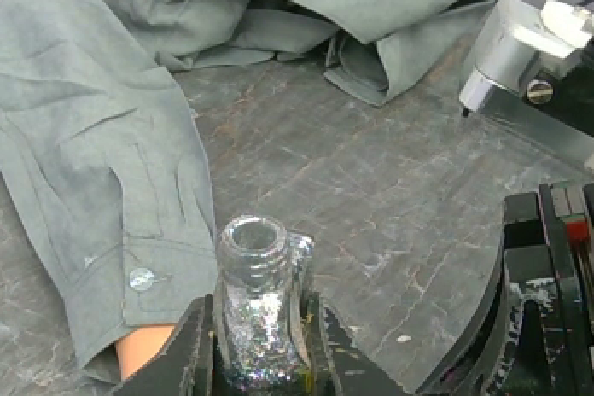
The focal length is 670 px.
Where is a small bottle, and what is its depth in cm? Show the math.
Location: (263, 390)
Endpoints: (217, 337), (300, 338)
Size in the image = √((300 − 217)² + (338 − 337)²) = 83 px
Physical size ≈ 1.5 cm
Distance = focal length × physical size / size in the image = 670 × 1.5 / 83 = 12.1 cm
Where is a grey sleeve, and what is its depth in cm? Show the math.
Location: (89, 130)
Endpoints: (11, 195), (192, 119)
Size in the image = √((192 − 11)² + (195 − 119)²) = 196 px
Physical size ≈ 12.3 cm
Distance = focal length × physical size / size in the image = 670 × 12.3 / 196 = 42.0 cm
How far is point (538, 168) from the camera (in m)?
0.482
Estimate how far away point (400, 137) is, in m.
0.499
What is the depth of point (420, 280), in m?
0.397
